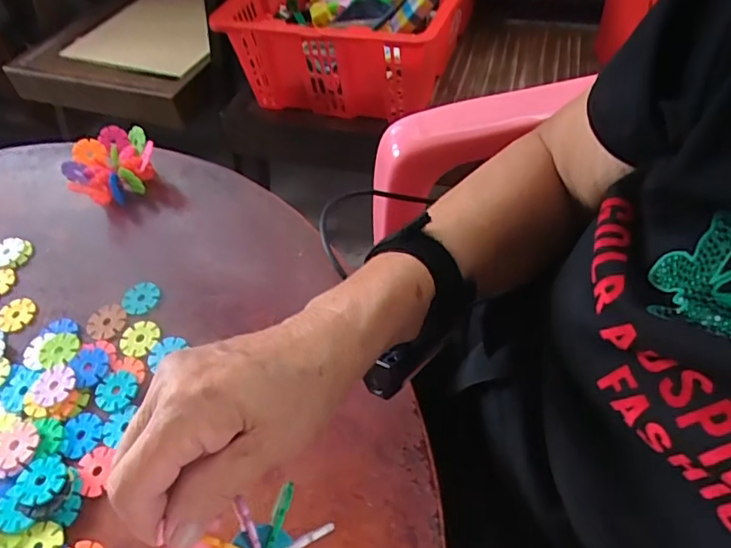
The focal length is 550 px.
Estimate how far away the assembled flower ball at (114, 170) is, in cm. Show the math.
Opposite edges: (61, 169), (154, 169)
Physical size ≈ 9.1 cm
Size in the image = 154 - 61 = 93 px
Distance = focal length × physical size / size in the image = 550 × 9.1 / 93 = 53.8 cm
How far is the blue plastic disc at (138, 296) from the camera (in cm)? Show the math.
Opposite edges: (122, 298), (160, 298)
Physical size ≈ 3.1 cm
Size in the image = 160 - 122 = 38 px
Distance = focal length × physical size / size in the image = 550 × 3.1 / 38 = 44.9 cm
